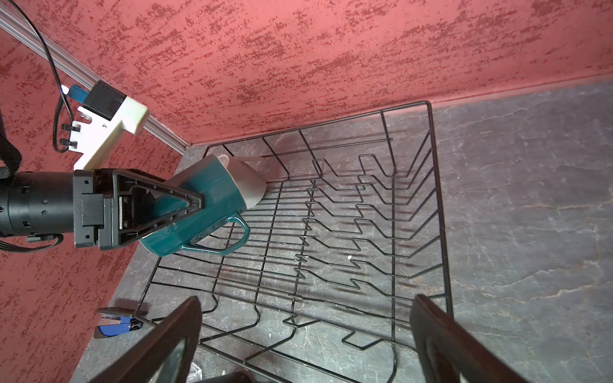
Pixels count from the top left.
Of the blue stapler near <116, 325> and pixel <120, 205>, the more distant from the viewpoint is the blue stapler near <116, 325>.
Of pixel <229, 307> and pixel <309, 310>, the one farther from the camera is pixel <229, 307>.
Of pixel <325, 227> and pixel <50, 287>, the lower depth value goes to pixel <325, 227>.
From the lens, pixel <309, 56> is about 40.7 centimetres away.
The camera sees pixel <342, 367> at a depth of 29.8 centimetres.
